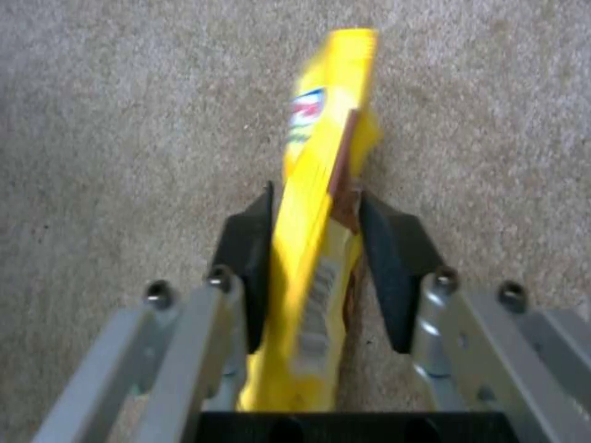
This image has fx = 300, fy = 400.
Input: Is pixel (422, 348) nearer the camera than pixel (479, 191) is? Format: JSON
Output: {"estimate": true}
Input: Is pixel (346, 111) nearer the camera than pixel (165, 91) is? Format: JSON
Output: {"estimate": true}
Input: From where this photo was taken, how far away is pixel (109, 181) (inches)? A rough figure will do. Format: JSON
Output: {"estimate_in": 7}
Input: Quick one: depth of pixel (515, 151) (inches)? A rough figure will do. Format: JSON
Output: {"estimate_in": 6}
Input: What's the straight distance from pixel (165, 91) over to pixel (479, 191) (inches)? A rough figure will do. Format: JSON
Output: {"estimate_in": 7}
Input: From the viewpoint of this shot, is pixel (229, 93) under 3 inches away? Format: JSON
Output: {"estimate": false}
